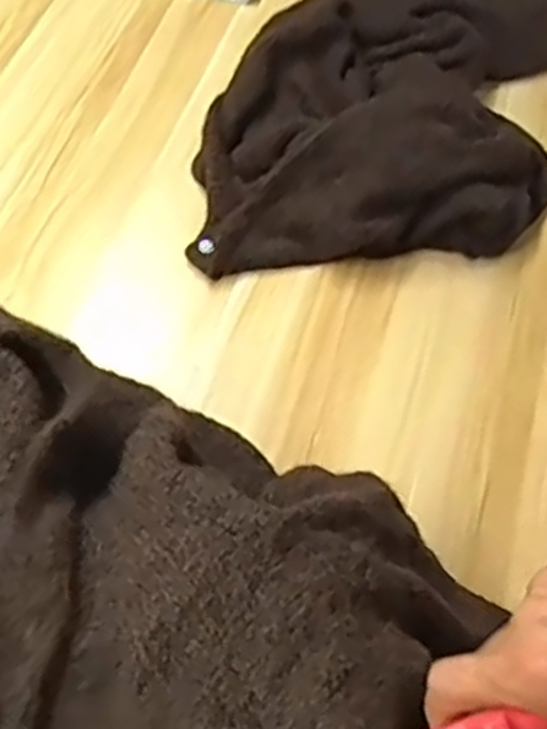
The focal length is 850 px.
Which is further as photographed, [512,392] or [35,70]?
[35,70]

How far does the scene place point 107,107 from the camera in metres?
0.991

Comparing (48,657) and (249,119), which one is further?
(249,119)

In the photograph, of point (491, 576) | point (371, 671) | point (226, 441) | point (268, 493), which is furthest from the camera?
point (491, 576)

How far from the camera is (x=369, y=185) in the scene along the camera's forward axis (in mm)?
841

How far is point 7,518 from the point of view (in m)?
0.431

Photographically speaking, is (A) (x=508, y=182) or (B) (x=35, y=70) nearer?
(A) (x=508, y=182)

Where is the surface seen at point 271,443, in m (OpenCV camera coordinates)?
(-0.002, 0.073, 0.770)

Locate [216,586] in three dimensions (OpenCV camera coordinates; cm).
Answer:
(-2.9, 11.3, 42.0)

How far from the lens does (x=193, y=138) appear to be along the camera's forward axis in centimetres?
93.8

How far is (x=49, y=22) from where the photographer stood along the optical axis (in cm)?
109.1

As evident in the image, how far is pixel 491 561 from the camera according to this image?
707 millimetres

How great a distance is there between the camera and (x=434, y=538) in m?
0.723

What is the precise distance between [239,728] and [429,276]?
58.8 cm

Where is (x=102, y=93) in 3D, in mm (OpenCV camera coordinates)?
(-193, -297, 1006)

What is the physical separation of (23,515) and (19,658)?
7.4cm

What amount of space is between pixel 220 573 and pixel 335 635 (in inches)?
2.58

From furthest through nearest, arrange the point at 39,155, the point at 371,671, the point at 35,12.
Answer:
the point at 35,12 → the point at 39,155 → the point at 371,671

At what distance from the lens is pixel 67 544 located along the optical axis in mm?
439

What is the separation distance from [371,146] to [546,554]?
16.22 inches

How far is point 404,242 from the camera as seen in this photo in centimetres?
86.1

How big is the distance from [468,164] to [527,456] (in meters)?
0.280

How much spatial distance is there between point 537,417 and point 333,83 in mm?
393
